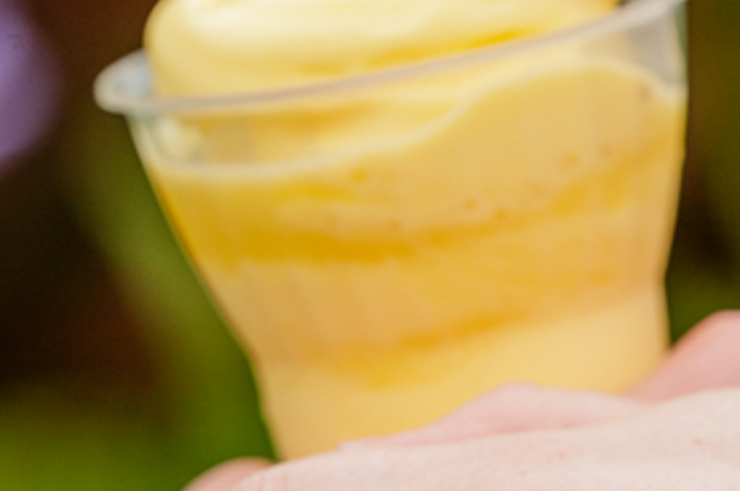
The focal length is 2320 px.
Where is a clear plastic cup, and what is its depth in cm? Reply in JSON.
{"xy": [434, 217], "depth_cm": 33.8}
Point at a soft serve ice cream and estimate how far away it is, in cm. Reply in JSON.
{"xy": [396, 156], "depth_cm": 33.1}
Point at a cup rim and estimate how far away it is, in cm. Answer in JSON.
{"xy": [639, 9], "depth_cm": 34.5}
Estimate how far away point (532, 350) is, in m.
0.357
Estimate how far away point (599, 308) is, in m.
0.364
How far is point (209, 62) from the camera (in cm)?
34.3
